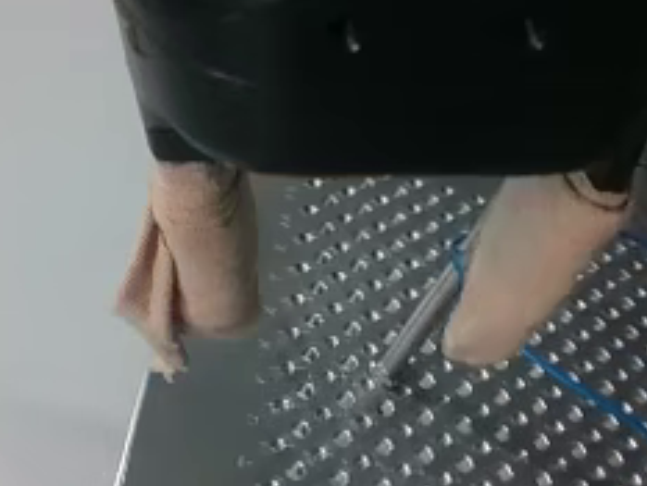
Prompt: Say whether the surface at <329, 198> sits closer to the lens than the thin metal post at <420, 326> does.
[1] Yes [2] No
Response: [2]

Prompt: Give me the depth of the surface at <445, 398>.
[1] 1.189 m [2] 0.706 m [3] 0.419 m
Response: [3]

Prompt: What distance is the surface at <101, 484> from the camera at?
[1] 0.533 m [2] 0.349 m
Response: [2]

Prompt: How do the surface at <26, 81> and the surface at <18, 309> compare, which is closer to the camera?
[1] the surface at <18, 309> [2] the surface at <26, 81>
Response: [1]

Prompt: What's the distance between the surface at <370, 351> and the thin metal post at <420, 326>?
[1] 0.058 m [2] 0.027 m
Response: [1]

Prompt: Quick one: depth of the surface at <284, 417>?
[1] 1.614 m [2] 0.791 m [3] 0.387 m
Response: [3]

